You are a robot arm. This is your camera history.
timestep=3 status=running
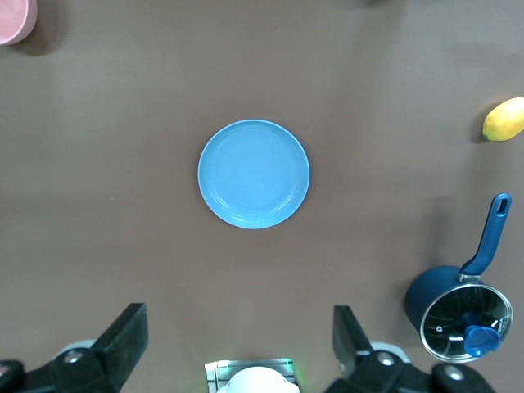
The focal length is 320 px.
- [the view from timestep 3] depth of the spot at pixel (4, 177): 580mm
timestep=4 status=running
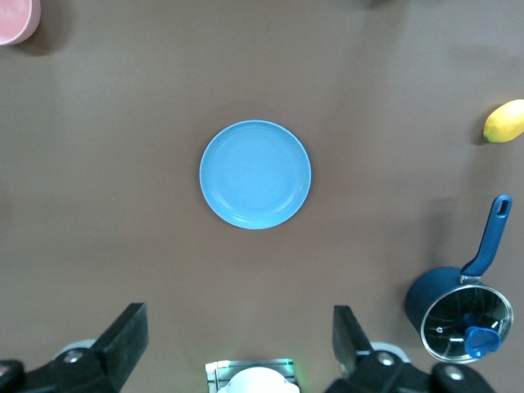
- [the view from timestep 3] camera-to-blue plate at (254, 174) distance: 585mm
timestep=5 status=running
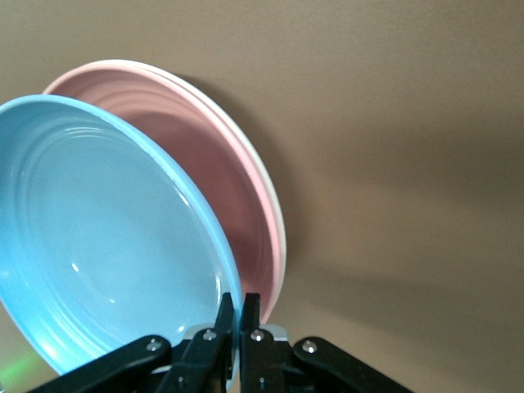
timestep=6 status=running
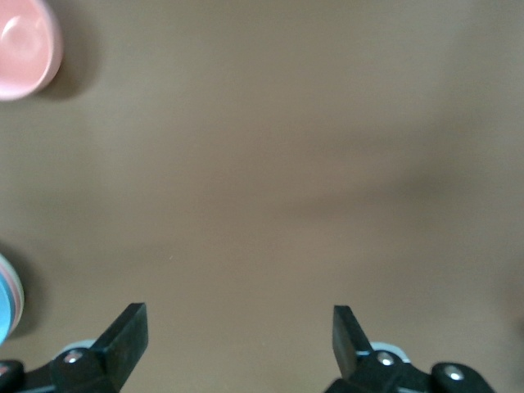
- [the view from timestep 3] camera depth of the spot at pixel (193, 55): 531mm
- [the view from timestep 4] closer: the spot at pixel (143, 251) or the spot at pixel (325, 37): The spot at pixel (325, 37)
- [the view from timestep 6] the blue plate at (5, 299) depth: 443mm
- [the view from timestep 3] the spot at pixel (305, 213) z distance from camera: 612mm
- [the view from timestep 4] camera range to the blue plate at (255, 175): 586mm
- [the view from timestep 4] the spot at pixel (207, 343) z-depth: 689mm
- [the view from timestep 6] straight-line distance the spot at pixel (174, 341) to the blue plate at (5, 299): 252mm
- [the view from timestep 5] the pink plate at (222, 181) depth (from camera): 184mm
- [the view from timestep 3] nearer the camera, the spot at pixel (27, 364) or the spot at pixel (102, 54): The spot at pixel (102, 54)
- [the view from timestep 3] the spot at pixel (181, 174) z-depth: 586mm
